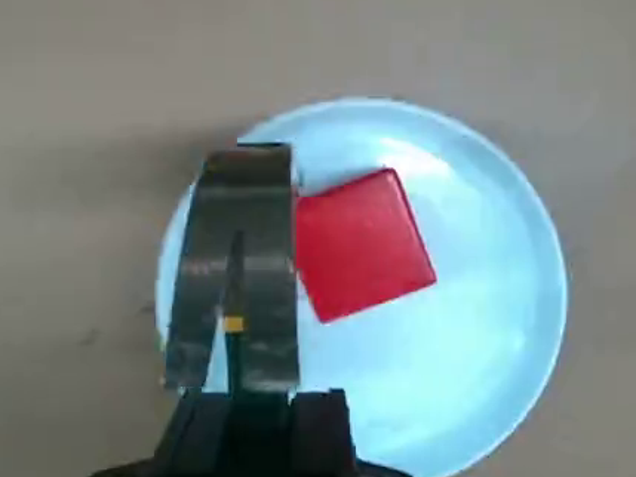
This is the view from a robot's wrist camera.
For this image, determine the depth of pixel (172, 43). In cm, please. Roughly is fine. 26 cm
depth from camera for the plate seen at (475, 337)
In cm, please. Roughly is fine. 28 cm
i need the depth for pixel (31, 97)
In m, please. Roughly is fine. 0.27 m
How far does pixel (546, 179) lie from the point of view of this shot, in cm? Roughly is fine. 27 cm
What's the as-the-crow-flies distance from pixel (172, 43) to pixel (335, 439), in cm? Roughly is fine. 21 cm
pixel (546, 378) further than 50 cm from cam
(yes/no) no
